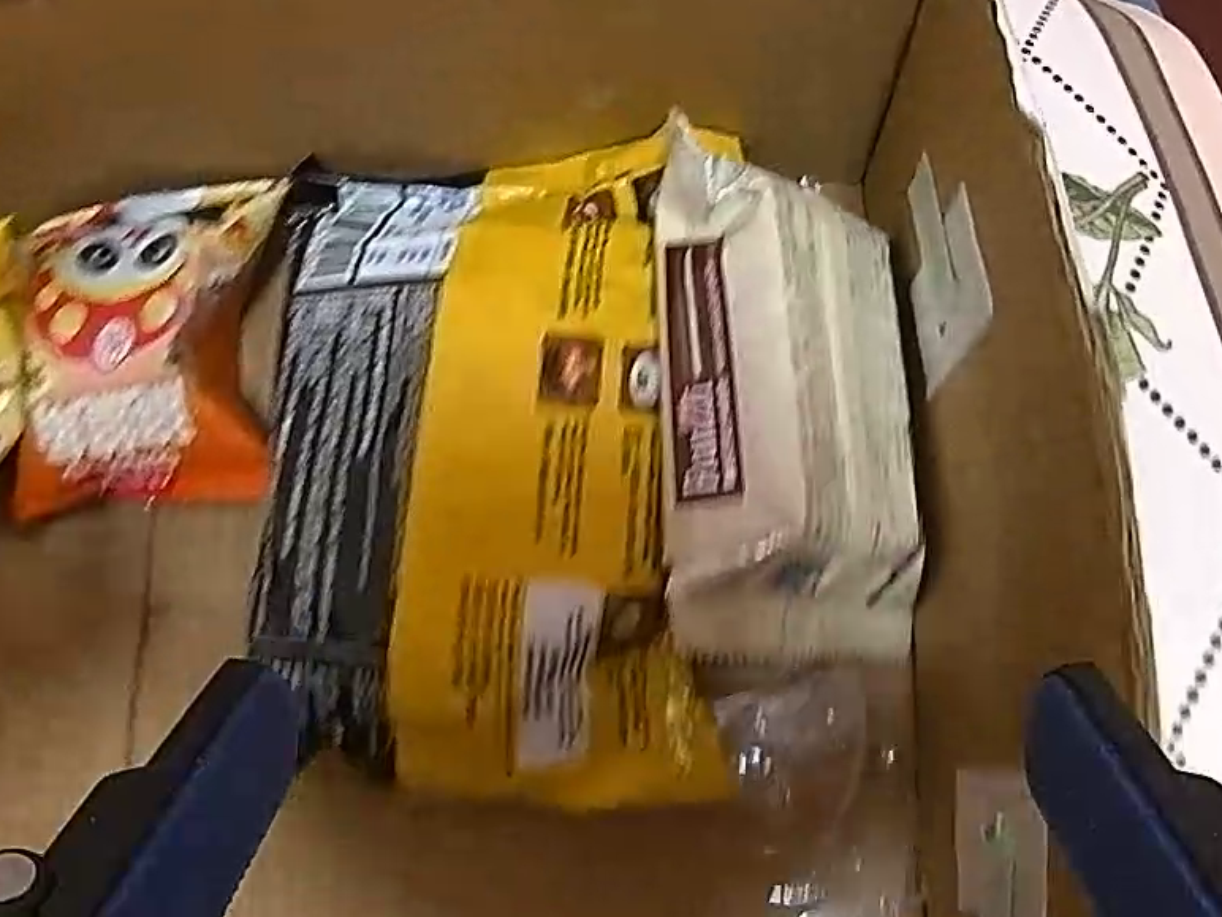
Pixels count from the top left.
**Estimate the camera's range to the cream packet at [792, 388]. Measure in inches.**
~7.5 in

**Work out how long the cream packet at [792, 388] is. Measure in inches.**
~4.1 in

